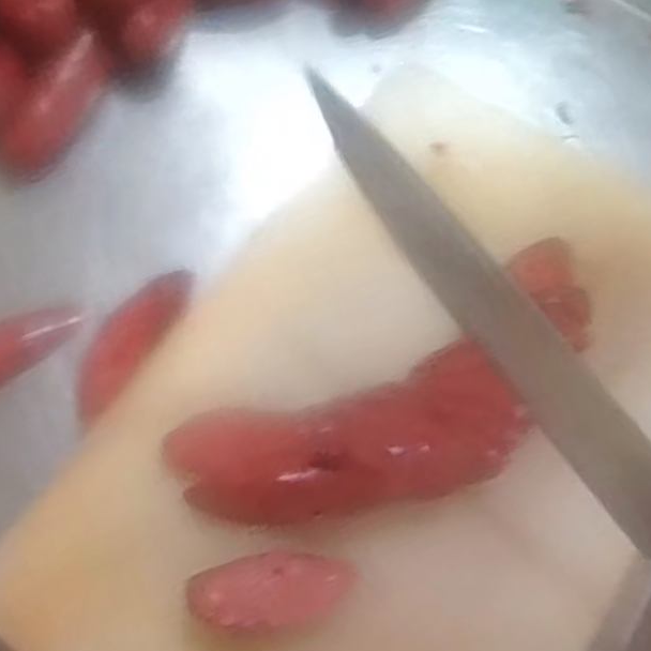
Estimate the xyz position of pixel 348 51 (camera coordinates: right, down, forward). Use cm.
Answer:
(1.8, -20.1, 59.1)

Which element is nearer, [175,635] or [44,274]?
[175,635]

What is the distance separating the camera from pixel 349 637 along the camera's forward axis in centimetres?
41.6

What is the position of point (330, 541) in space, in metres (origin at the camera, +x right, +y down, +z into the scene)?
(0.003, 0.116, 0.428)

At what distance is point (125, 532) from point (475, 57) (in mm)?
421

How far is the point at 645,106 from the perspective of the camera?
0.592m

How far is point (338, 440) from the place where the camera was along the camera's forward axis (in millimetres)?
439

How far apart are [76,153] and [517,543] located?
39.7 centimetres

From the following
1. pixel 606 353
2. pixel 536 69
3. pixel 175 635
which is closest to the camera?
pixel 175 635

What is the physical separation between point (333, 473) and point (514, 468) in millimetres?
104

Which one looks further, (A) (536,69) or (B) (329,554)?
(A) (536,69)

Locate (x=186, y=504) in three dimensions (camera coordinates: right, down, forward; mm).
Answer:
(-75, 98, 442)

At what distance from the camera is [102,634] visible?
0.416m

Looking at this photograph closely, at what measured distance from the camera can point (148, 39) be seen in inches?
22.46

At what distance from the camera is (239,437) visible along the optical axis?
0.448 m

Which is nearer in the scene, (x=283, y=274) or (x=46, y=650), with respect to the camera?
(x=46, y=650)

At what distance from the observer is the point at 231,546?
425mm

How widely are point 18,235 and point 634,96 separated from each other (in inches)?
18.01

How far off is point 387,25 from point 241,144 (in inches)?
5.50

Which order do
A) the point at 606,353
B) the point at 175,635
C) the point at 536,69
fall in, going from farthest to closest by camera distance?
the point at 536,69, the point at 606,353, the point at 175,635

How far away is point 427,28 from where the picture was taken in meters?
0.604

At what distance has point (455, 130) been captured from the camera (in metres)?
0.535

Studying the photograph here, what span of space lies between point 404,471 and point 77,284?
25.5cm
